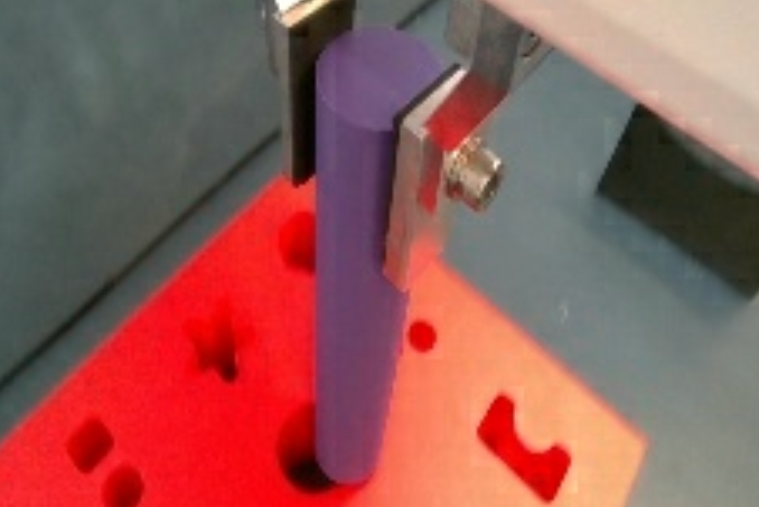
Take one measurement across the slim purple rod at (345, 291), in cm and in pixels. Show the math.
Physical size ~ 14.9 cm
Edges: (320, 465), (385, 27)
Apparent size = sqrt((385 - 320)**2 + (465 - 27)**2) = 443 px
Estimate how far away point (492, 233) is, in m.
0.39
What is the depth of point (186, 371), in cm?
26.5
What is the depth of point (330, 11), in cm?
13.3
